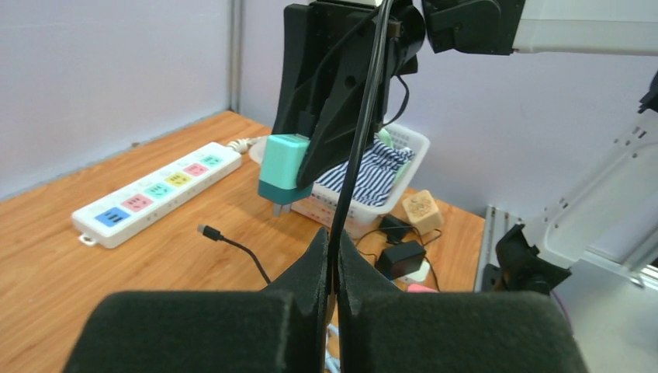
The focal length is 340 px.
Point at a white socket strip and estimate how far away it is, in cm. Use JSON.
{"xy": [112, 217], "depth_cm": 49.2}
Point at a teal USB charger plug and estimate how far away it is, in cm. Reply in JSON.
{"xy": [286, 147], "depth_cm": 22.4}
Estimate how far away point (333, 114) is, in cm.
23.1
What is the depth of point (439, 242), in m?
0.640
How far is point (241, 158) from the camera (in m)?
0.697
